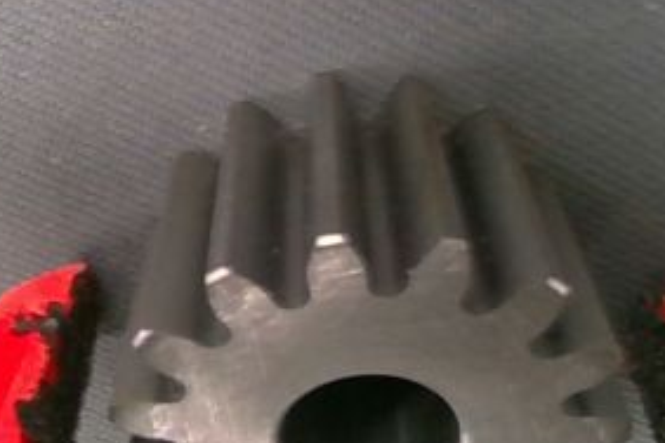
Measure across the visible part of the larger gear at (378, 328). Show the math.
True size: about 4.3 cm
Opposite edges: (116, 419), (582, 259)
Apparent size = sqrt((582 - 116)^2 + (419 - 259)^2) = 493 px
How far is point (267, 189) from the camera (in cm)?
8.2
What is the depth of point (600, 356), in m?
0.074
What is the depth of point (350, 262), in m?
0.069
